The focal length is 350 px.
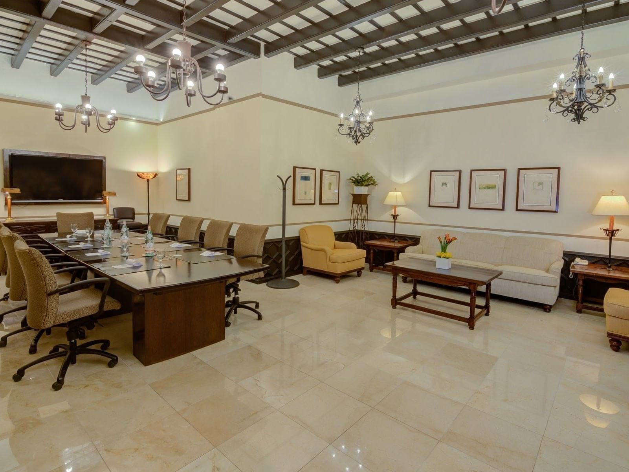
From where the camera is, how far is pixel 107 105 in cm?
739

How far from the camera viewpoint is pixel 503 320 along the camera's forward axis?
14.1 ft

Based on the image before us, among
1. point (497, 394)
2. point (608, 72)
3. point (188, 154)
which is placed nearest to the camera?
point (497, 394)

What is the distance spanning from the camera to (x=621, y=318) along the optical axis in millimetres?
3381

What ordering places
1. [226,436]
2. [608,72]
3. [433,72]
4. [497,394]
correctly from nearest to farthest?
[226,436], [497,394], [608,72], [433,72]

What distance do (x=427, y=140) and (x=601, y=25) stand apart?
2.72 m

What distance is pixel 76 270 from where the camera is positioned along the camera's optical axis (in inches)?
136

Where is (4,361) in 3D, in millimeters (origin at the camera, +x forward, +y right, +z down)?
(2971, -2621, 1061)

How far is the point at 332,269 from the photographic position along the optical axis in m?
5.89

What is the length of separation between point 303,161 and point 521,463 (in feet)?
17.1

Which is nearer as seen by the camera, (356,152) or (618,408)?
(618,408)

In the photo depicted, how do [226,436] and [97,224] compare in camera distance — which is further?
[97,224]

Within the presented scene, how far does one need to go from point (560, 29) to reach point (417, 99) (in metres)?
2.41

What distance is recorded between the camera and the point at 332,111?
22.4ft

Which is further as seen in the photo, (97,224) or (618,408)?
(97,224)

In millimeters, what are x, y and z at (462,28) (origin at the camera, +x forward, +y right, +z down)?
(4691, 1975, -2768)

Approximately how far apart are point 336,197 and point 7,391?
5.60 m

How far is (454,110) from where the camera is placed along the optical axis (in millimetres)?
6047

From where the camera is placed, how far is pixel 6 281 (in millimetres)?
3525

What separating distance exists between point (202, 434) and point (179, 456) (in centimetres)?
19

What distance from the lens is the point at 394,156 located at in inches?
271

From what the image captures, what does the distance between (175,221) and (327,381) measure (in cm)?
607

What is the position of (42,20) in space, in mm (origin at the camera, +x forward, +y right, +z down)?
(4254, -3301, -2615)
